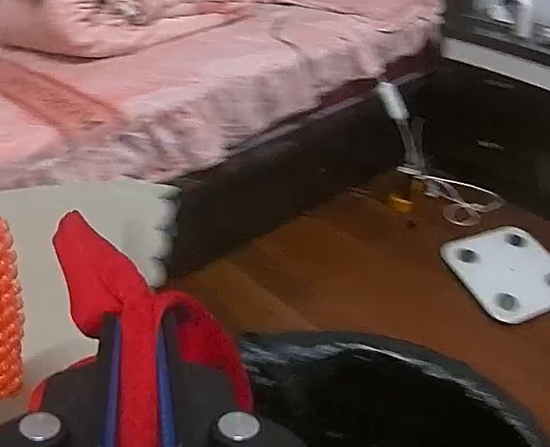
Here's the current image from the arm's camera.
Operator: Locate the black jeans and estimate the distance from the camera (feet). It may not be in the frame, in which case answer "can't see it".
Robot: can't see it
